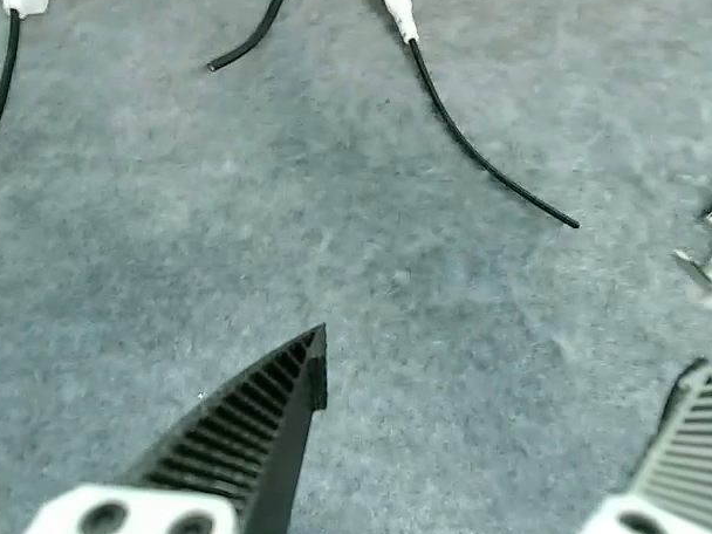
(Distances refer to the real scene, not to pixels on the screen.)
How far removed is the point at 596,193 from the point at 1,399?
29.9 centimetres

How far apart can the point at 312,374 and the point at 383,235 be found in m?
0.142

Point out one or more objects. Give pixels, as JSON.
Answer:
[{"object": "loose black cord", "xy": [488, 164]}]

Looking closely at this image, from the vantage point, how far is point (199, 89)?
27.8 centimetres

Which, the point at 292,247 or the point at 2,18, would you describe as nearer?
the point at 292,247

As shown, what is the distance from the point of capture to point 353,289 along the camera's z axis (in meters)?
0.251

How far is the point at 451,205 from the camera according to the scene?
10.10 inches

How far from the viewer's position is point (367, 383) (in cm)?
24.2

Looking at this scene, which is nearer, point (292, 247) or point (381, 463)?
point (381, 463)

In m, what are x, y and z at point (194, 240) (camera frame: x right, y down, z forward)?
(-0.080, -0.013, 0.261)

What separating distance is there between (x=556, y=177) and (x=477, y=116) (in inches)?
1.95

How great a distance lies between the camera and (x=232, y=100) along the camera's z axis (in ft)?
0.905

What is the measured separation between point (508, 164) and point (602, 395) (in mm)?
115

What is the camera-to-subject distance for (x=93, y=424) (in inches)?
9.67

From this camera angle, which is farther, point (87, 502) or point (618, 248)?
point (618, 248)

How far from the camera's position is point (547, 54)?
271 mm

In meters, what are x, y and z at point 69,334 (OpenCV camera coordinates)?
(-0.138, 0.032, 0.255)

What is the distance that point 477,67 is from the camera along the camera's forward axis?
0.892 feet
